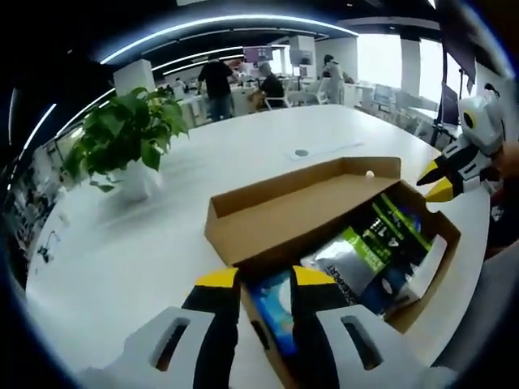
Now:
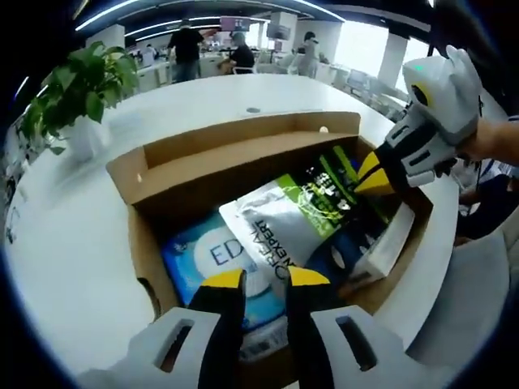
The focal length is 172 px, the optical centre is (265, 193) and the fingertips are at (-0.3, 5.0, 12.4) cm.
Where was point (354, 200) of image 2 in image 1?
[402, 236]
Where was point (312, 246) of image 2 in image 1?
[367, 280]
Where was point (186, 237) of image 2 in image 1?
[271, 282]
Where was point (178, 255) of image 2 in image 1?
[263, 297]
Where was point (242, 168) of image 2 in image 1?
[317, 228]
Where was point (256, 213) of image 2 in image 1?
[327, 260]
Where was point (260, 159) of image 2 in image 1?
[332, 219]
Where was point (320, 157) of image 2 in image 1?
[372, 204]
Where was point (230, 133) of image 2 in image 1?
[290, 182]
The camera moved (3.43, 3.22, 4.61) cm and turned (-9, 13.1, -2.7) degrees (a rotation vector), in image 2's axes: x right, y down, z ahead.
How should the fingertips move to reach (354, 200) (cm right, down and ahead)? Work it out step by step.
In image 1: (402, 236)
Lens distortion: too large to triangulate
Depth ≈ 17.1 cm
Right of the camera ≈ 9.8 cm
Down from the camera ≈ 0.8 cm
From the fingertips = (right, down, depth) - fingertips = (9.8, 0.8, 17.1) - (-0.3, 5.0, 12.4) = (10.1, -4.2, 4.7) cm
Would closing now pinch that exact spot? no
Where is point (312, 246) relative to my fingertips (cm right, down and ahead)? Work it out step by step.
In image 1: (367, 280)
Lens distortion: too large to triangulate
Depth ≈ 14.3 cm
Right of the camera ≈ 4.1 cm
Down from the camera ≈ 4.8 cm
From the fingertips = (right, down, depth) - fingertips = (4.1, 4.8, 14.3) - (-0.3, 5.0, 12.4) = (4.4, -0.2, 1.9) cm
Would closing now pinch that exact spot? no
